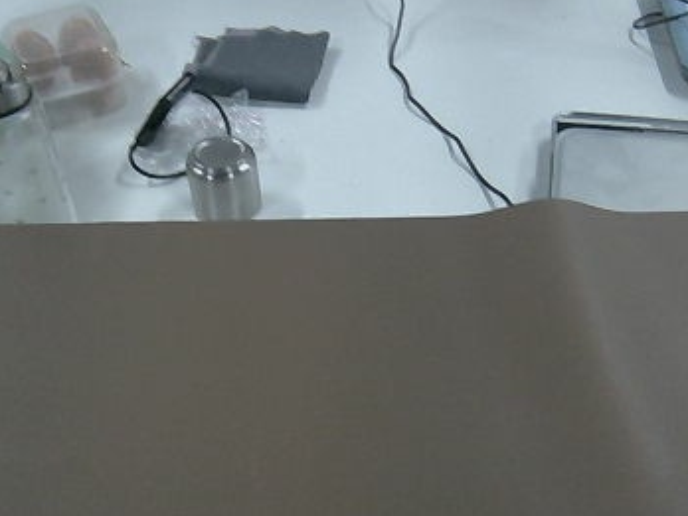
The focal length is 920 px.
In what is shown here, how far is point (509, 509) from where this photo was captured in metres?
0.419

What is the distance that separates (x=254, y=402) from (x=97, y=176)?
0.394m

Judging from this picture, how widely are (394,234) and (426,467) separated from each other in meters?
0.175

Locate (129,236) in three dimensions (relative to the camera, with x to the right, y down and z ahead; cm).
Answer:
(-13.5, -1.4, 57.5)

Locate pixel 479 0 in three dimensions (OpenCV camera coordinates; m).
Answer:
(0.147, -0.279, 1.028)

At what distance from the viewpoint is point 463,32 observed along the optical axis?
3.204 feet

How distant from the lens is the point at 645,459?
43.8 centimetres

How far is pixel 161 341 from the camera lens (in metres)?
0.507

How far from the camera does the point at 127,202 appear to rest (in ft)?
2.524

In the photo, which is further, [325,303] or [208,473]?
[325,303]

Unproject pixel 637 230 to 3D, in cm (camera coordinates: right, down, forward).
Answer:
(17.7, -1.6, 56.3)

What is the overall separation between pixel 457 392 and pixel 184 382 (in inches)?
5.65

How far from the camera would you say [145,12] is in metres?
1.033

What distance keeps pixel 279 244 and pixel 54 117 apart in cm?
38.8

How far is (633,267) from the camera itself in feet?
1.765

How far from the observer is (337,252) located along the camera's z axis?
558 mm

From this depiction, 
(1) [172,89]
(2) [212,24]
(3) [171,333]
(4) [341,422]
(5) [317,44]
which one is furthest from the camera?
(2) [212,24]

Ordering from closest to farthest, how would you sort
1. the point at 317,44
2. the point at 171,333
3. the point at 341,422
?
the point at 341,422, the point at 171,333, the point at 317,44

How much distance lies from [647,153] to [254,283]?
0.375 metres

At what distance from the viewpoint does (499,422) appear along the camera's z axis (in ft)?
1.498

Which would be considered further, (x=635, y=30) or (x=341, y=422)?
(x=635, y=30)

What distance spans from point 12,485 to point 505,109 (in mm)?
585

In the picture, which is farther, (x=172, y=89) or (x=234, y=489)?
(x=172, y=89)
